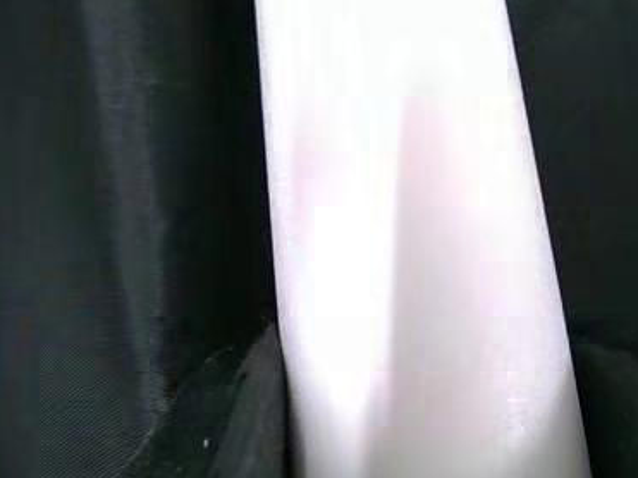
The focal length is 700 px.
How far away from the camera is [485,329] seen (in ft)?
0.25

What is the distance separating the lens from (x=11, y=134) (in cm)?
11.0

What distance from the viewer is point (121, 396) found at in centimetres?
9.8

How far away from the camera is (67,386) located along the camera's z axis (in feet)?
0.33

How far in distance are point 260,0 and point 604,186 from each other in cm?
5.6

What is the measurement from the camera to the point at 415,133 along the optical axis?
82 mm

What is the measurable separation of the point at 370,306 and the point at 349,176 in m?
0.02

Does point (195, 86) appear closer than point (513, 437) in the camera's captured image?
No

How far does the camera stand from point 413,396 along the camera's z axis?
2.89 inches

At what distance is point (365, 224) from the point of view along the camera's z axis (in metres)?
0.08

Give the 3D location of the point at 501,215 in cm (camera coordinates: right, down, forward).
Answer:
(2.2, -0.3, 8.1)

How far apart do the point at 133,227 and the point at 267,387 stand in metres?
0.04

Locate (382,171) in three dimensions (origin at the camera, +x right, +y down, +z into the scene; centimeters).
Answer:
(0.7, -0.8, 8.1)

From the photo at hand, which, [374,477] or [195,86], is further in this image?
[195,86]

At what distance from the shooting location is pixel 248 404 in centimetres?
7.4

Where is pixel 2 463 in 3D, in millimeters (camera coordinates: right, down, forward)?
(-45, 32, 100)

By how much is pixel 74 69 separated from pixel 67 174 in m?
0.02

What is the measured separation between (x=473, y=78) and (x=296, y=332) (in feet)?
0.12

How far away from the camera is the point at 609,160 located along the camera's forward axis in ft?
0.33

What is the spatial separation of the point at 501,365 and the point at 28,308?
2.73 inches
